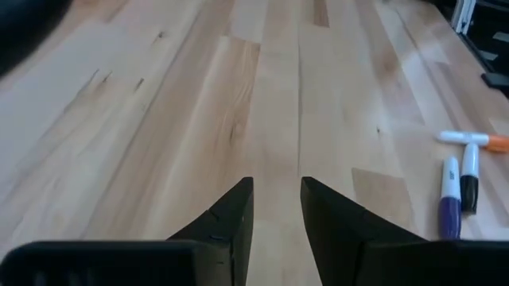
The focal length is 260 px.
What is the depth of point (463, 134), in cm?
24.3
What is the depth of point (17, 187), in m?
0.145
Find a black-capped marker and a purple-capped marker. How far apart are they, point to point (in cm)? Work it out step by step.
Black-capped marker: pixel (469, 179), depth: about 20.7 cm
Purple-capped marker: pixel (449, 206), depth: about 18.6 cm
Difference in the image plane: about 3.6 cm
Depth difference = 20.7 - 18.6 = 2.1 cm
Total distance = sqrt(difference in the image plane^2 + depth difference^2) = sqrt(3.6^2 + 2.1^2) = 4.2 cm
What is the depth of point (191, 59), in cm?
24.6
